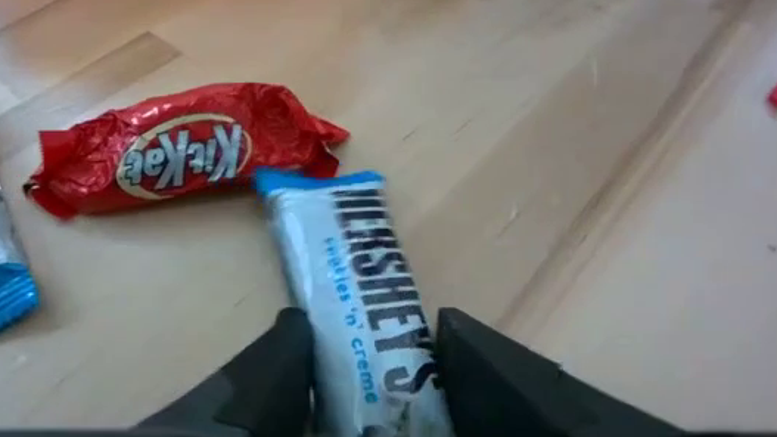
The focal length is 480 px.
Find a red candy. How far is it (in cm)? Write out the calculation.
Position in the image: (171, 146)
Edges: (40, 167), (327, 121)
Apparent size = sqrt((327 - 40)^2 + (167 - 121)^2) = 291 px
Physical size: about 7.9 cm
Depth = focal length * physical size / apparent size = 480 * 7.9 / 291 = 13.0 cm
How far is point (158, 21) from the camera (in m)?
0.17
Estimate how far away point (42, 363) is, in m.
0.11
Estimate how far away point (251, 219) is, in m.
0.12
